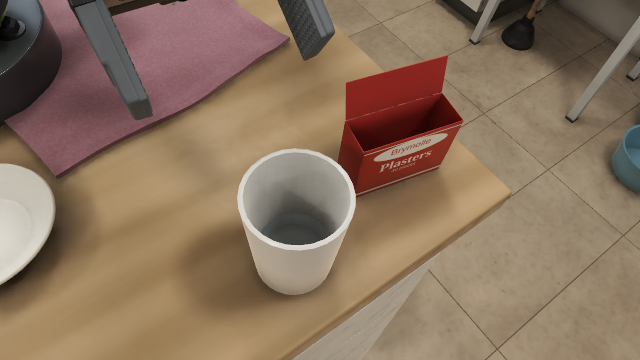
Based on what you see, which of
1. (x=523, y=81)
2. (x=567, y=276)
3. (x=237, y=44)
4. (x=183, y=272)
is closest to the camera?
(x=183, y=272)

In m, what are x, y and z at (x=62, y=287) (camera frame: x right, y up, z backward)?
(-0.184, -0.077, -0.318)

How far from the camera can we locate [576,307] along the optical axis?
126.4 centimetres

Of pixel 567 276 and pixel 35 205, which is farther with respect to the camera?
pixel 567 276

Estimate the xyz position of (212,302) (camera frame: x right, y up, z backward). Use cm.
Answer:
(-7.7, -8.8, -32.0)

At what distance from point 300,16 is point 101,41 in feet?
0.34

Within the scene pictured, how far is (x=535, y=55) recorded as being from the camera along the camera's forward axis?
1.85m

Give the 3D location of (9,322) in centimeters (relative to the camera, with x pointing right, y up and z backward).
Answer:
(-21.1, -9.7, -30.3)

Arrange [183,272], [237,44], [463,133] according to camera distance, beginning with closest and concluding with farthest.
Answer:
[183,272]
[237,44]
[463,133]

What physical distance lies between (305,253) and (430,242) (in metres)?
0.15

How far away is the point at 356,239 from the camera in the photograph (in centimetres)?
35.6

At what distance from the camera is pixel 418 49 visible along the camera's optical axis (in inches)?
71.59

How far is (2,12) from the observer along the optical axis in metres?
0.37

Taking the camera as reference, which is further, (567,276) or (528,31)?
(528,31)

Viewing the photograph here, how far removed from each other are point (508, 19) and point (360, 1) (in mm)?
661

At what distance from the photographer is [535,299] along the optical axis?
1268mm

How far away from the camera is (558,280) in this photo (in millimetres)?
1306

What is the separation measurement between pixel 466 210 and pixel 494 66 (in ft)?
5.27

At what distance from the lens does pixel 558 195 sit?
1.47 m

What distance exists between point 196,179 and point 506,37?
1.83 m

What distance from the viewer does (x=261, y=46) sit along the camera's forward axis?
18.22 inches

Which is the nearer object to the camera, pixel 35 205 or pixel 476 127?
pixel 35 205

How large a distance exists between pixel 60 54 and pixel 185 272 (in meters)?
0.26
